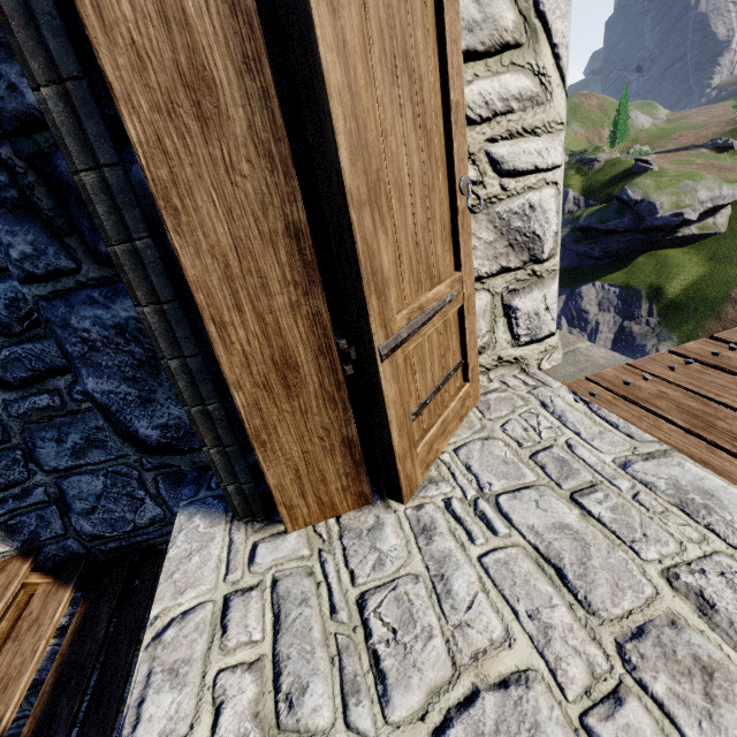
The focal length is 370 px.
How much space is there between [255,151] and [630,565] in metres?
1.55

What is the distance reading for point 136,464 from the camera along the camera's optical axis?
11.3ft

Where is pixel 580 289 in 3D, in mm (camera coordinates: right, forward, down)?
(24990, 43344, -9278)

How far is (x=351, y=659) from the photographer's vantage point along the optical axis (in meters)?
1.01

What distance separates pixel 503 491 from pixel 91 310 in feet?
5.74

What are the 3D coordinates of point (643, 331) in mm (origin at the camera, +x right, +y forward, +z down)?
(27786, 37281, -3786)

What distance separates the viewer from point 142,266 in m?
1.07

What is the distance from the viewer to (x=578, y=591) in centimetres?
105

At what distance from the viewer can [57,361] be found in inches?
115

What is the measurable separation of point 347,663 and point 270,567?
1.45 ft

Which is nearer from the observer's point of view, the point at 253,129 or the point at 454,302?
the point at 253,129

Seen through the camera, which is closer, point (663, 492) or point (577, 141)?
point (663, 492)

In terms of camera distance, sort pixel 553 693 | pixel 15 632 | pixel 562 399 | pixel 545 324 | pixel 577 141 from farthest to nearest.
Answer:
1. pixel 577 141
2. pixel 15 632
3. pixel 545 324
4. pixel 562 399
5. pixel 553 693

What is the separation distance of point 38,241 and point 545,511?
2045mm

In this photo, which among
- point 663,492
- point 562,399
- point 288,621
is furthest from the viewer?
point 562,399

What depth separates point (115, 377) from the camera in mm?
1562

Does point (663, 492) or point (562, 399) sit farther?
point (562, 399)

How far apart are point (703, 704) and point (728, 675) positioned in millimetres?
100

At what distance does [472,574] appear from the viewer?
1.16m

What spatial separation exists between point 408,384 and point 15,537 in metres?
4.24

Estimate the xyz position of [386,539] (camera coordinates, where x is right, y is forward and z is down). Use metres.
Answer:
(0.06, 1.33, 0.62)

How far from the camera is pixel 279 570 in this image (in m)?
1.30

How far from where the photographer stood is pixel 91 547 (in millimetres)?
3652
